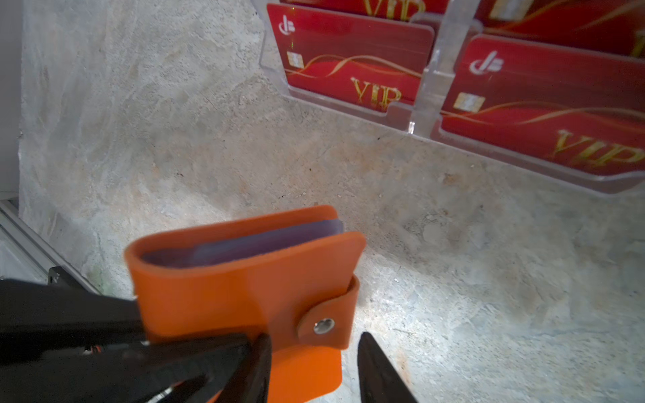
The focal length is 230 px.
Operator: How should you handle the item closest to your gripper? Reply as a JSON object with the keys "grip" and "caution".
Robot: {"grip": "hold it gently by its sides", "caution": "avoid squeezing the opening shut or catching the flap"}
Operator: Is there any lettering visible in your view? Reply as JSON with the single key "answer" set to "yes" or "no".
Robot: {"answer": "yes"}
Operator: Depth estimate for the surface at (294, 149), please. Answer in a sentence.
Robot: Measured from the camera, the surface at (294, 149) is 0.174 meters away.
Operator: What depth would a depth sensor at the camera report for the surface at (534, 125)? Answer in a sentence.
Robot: The depth of the surface at (534, 125) is 0.100 meters.
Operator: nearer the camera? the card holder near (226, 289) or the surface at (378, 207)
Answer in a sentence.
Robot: Of the card holder near (226, 289) and the surface at (378, 207), the lower depth value goes to the card holder near (226, 289).
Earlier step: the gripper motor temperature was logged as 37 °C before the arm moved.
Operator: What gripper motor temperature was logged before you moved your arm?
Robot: 37 °C
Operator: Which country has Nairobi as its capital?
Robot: Nairobi is the capital of Kenya.
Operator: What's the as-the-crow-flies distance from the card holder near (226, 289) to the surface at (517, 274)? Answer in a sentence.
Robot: The distance separating the card holder near (226, 289) and the surface at (517, 274) is roughly 0.155 meters.
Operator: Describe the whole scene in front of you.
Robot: My black gripper is at the lower left, next to an orange pouch-like item with a snap fastener and an open top. Red cards marked VIP sit in a clear plastic rack along the top of the view. The surface behind them is a mottled grey with a few brownish spots.
